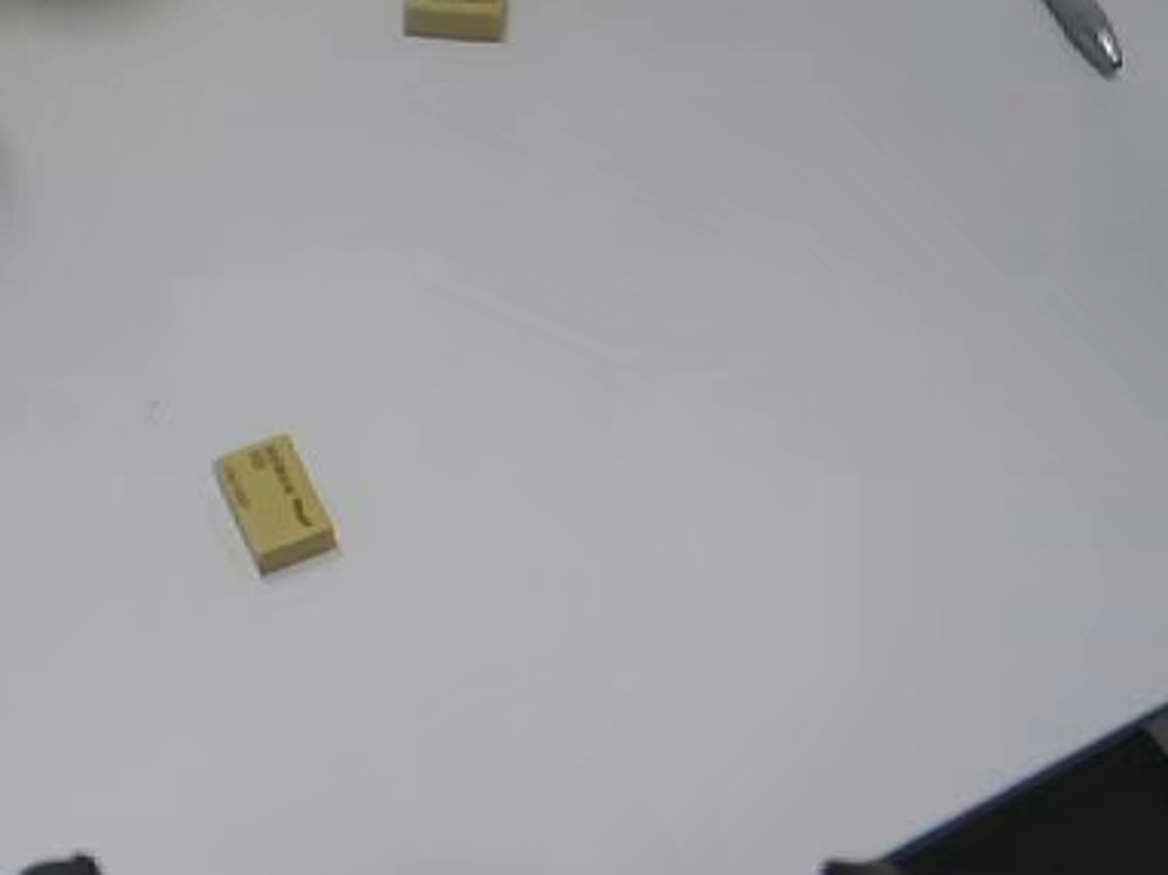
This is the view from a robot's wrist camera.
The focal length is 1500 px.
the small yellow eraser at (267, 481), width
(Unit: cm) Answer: 2 centimetres or so.
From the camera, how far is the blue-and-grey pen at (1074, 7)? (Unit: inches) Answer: Roughly 19 inches.
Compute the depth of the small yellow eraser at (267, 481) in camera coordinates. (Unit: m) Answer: 0.39 metres.
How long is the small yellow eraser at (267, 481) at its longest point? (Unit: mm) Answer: 33 millimetres.
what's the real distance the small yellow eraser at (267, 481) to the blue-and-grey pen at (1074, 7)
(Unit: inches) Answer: About 12 inches apart.
